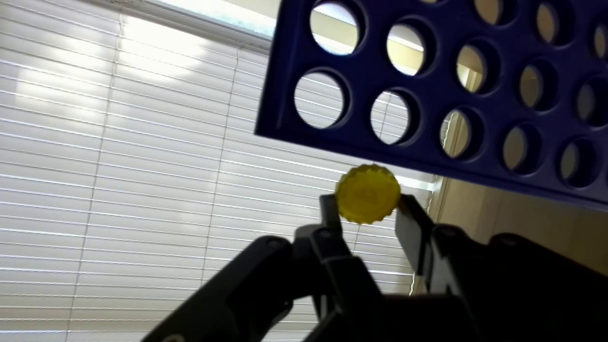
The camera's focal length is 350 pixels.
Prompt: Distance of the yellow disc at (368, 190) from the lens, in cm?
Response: 16.0 cm

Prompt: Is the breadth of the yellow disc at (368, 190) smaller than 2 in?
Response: Yes

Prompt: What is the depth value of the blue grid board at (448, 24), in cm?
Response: 15.8 cm

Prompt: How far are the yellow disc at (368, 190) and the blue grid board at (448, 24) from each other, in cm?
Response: 8.4 cm

